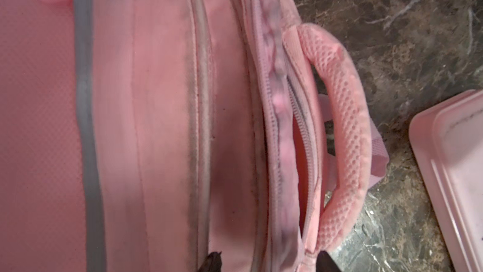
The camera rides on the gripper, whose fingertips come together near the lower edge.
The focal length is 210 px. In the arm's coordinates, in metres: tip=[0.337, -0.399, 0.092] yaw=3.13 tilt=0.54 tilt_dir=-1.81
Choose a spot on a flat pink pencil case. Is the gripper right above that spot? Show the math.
Flat pink pencil case: at (481, 190)
Spot straight below the gripper: (252, 217)
Error right in the image ~ 0.179 m
Error up in the image ~ 0.020 m
Image right, in the arm's axes = (cos(yaw), sin(yaw)) = (cos(3.13), sin(3.13)) = (-1.000, 0.012)
Image up, in the arm's axes = (-sin(yaw), cos(yaw)) = (-0.012, -1.000)
Move = error right * image right + error up * image up = 0.179 * (-1.000, 0.012) + 0.020 * (-0.012, -1.000) = (-0.179, -0.018) m
Goal = tip + move = (0.337, -0.399) + (-0.179, -0.018) = (0.158, -0.417) m
Distance to move = sqrt((-0.179)**2 + (-0.018)**2) = 0.180 m
Lined up (within 0.02 m)? 0.180 >= 0.02, so no
